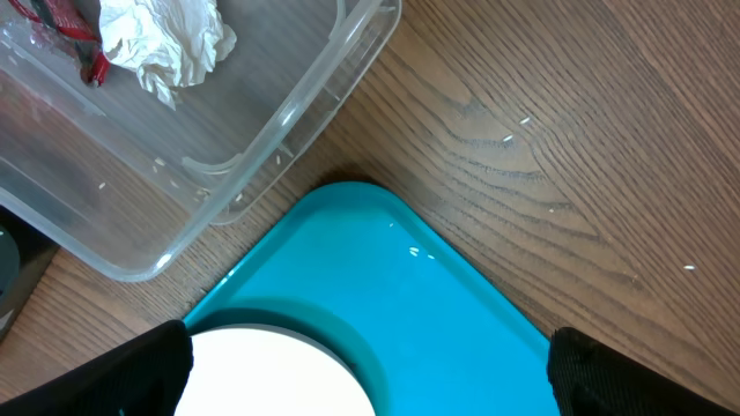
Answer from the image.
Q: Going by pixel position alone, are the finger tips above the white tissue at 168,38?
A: no
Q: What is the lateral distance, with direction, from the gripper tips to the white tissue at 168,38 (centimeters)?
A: 10.2 left
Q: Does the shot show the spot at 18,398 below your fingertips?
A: yes
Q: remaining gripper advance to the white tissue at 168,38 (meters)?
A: 0.134
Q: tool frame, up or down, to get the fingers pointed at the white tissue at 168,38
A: up
